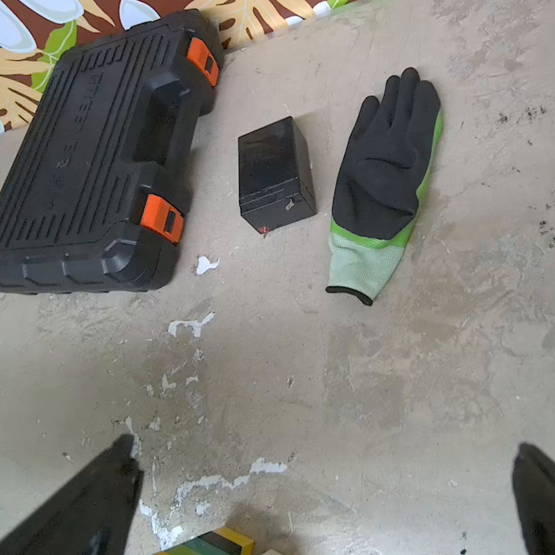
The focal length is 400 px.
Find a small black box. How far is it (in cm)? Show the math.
Pixel: (273, 187)
Edges: (267, 125), (280, 226)
Size in pixels = √((280 - 267)² + (226 - 125)²) = 102 px
Physical size ≈ 10.7 cm
Distance from the camera = focal length · physical size / size in pixels = 400 · 10.7 / 102 = 42.0 cm
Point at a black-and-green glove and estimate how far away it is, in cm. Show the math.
Pixel: (387, 160)
Edges: (348, 292), (416, 71)
Size in pixels = √((416 - 348)² + (292 - 71)²) = 231 px
Physical size ≈ 23.9 cm
Distance from the camera = focal length · physical size / size in pixels = 400 · 23.9 / 231 = 41.4 cm
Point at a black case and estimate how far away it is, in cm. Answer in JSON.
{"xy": [125, 99], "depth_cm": 50.8}
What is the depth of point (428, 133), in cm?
39.6
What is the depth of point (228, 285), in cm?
43.9
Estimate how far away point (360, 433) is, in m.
0.333
